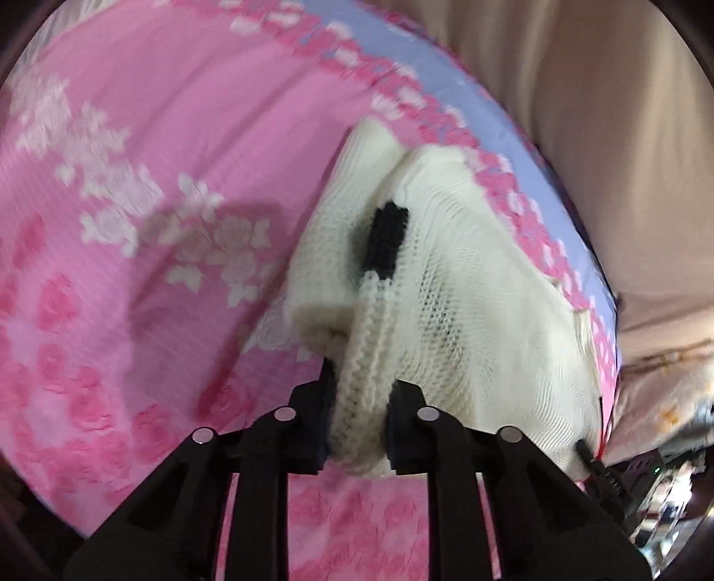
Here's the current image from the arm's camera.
Prompt: Tell me how far into the scene point (477, 111) sits, measured from the camera. I need it in inches. Leave out the unit.
Response: 11.8

Prompt: Tell me how far into the scene point (396, 457) sits, measured from the camera. I need it in inches. Leave out the unit.
Response: 2.6

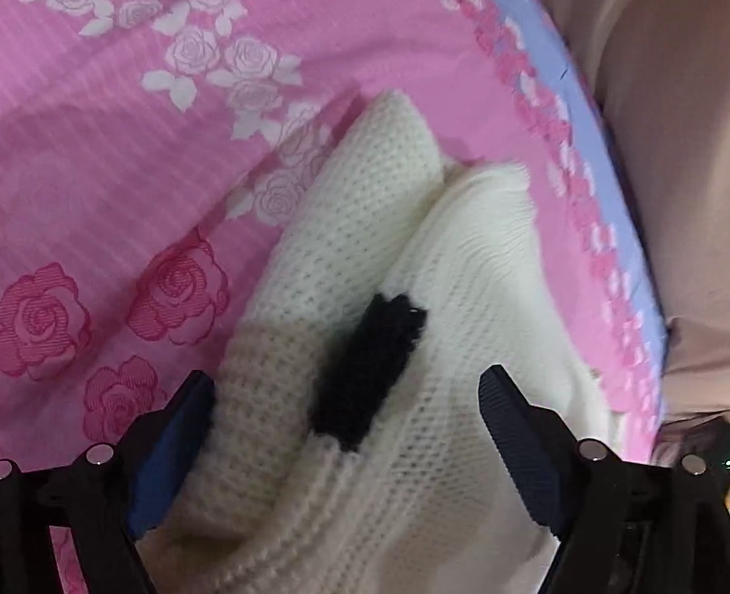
Prompt: Tell me how far into the scene point (227, 358) sits, measured from the camera. I need it in inches. Leave out the unit.
Response: 4.1

Prompt: Tell me how far into the scene point (140, 189) sits, measured from the camera. I need it in inches. Leave out the unit.
Response: 3.8

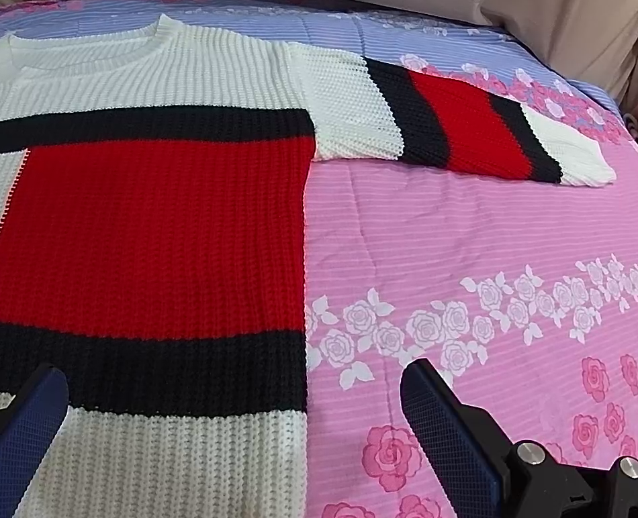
Prompt: Tell me how far into the scene point (73, 64) sits, measured from the camera. I need it in inches. Leave out the unit.
Response: 13.0

Prompt: Tell me how far into the scene point (352, 278) sits, measured from the camera. I need it in inches. Leave out the unit.
Response: 10.3

